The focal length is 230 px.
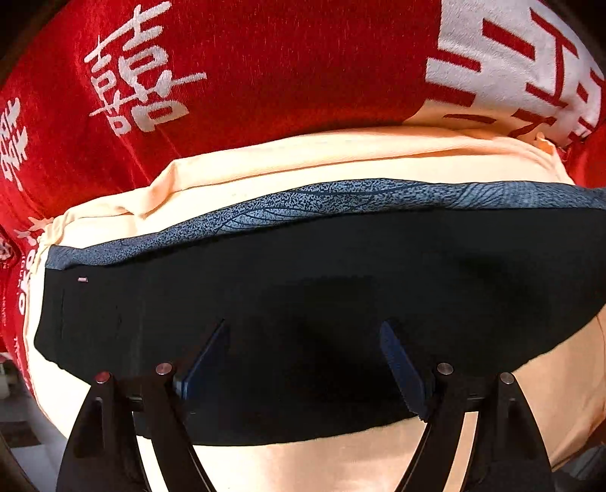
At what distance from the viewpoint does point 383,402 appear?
0.361 ft

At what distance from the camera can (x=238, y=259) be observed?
0.161 meters

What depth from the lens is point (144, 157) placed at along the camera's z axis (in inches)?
7.84

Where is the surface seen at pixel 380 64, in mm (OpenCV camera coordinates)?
(55, -138, 119)

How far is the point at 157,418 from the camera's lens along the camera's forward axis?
50 millimetres

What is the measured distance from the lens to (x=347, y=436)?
0.106m

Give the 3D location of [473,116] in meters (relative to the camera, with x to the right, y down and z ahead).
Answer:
(0.161, -0.134, 0.148)

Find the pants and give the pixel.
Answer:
(303, 287)

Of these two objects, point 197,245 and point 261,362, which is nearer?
point 261,362

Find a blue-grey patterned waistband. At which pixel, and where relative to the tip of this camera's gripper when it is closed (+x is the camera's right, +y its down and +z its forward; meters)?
(303,196), offset (0.000, -0.075, 0.023)

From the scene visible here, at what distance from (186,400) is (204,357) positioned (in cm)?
2.3

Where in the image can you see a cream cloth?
[303, 162]

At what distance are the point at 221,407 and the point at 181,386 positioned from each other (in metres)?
0.072

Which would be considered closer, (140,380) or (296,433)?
(140,380)

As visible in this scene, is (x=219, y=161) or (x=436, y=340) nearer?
(x=436, y=340)

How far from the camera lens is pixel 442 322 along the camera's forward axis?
118mm

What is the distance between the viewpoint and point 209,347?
0.094 meters

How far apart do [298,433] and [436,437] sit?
3.69 inches

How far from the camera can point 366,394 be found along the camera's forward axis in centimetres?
11.3

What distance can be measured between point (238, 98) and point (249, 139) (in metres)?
0.048
